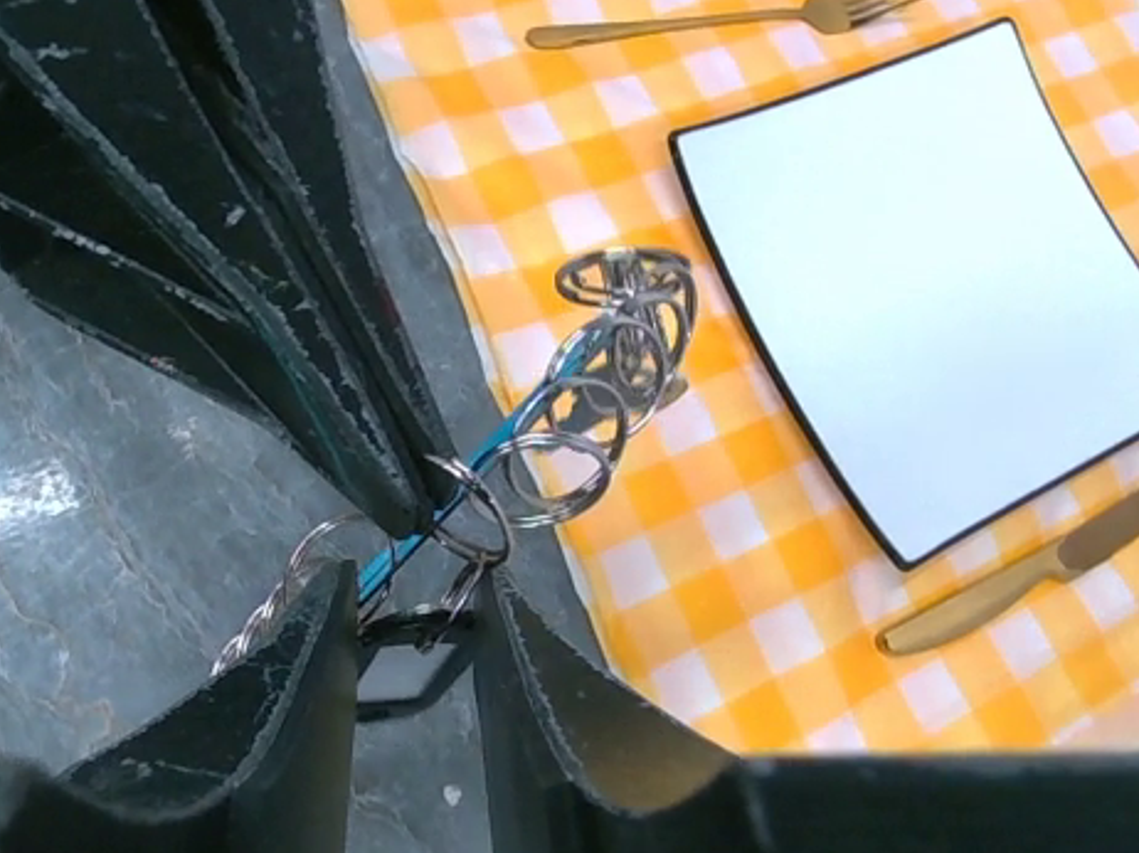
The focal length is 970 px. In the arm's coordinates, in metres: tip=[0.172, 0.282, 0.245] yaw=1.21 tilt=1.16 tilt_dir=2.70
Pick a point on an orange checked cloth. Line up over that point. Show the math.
Orange checked cloth: at (738, 587)
Where the gripper would land: (310, 676)
Gap right in the image ~ 0.175 m
Gap up in the image ~ 0.036 m
Image right, in the arm's axes = (cos(yaw), sin(yaw)) = (cos(1.21), sin(1.21)) = (0.353, 0.936)
Image up, in the arm's axes = (-sin(yaw), cos(yaw)) = (-0.936, 0.353)
Move = gap right * image right + gap up * image up = 0.175 * (0.353, 0.936) + 0.036 * (-0.936, 0.353) = (0.028, 0.177) m
New position = tip + move = (0.172, 0.282) + (0.028, 0.177) = (0.200, 0.459) m
Distance to move = sqrt(0.028**2 + 0.177**2) = 0.179 m
Lined up already (within 0.02 m)? 0.179 >= 0.02, so no
